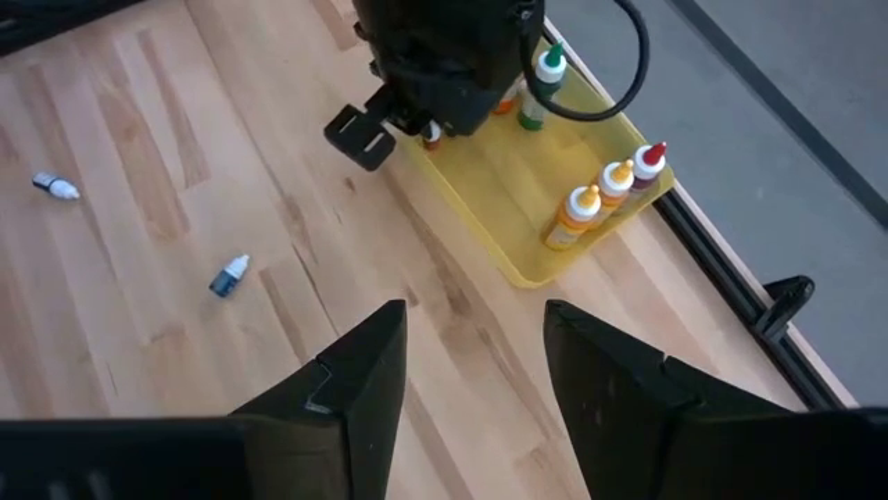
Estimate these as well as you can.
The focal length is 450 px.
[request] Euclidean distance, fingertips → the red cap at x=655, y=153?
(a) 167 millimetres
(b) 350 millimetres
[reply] b
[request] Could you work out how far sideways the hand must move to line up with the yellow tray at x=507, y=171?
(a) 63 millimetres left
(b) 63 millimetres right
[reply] b
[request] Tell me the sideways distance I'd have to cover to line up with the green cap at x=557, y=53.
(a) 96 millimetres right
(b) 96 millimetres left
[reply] a
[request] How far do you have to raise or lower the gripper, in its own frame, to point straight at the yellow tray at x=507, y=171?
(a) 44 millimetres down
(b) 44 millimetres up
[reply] a
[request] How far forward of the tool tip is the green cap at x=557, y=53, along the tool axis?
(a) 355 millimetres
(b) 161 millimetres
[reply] a
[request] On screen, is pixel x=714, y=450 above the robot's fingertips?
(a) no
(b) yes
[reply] a
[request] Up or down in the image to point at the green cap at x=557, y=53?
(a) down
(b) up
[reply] b
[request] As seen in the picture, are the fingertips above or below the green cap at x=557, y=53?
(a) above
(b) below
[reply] b
